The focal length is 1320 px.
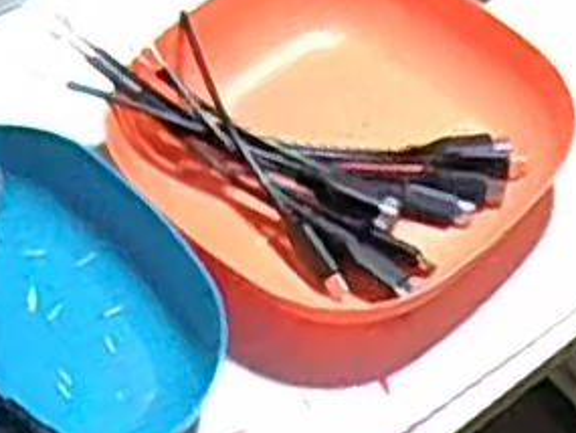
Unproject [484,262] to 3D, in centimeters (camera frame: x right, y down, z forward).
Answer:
(6.5, 1.5, 43.6)

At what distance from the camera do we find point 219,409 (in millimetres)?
408

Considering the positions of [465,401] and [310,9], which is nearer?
[465,401]

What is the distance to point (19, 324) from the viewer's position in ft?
1.393

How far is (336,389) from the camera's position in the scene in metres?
0.411

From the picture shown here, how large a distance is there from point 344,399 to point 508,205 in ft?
0.298

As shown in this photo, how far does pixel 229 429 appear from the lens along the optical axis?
1.329ft

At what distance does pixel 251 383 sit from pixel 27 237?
9.2 centimetres

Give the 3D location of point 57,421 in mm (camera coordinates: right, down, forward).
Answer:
(-70, 62, 404)

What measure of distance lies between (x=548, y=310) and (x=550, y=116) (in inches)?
2.72

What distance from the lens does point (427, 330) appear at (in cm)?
42.3

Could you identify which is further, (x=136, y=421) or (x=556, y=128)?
(x=556, y=128)

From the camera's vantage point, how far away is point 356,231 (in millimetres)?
437

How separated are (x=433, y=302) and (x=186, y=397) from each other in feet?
0.279

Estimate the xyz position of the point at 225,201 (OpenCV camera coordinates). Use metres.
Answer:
(-0.021, -0.005, 0.451)

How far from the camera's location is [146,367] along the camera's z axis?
416mm

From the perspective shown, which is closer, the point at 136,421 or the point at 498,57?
the point at 136,421

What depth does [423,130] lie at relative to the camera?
0.468m

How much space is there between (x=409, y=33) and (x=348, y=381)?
132 millimetres

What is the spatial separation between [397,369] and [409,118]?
100 millimetres

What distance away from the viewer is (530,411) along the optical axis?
78.0cm
